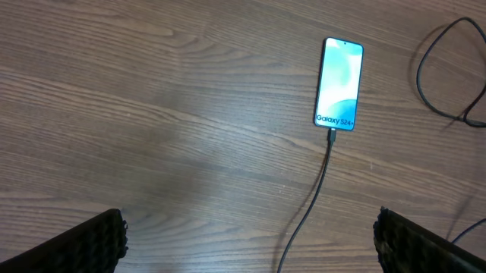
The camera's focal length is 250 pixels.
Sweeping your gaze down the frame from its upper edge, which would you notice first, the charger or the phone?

the phone

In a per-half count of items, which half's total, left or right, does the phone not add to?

left

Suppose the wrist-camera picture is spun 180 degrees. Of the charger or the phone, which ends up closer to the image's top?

the charger

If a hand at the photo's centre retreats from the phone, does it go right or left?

left

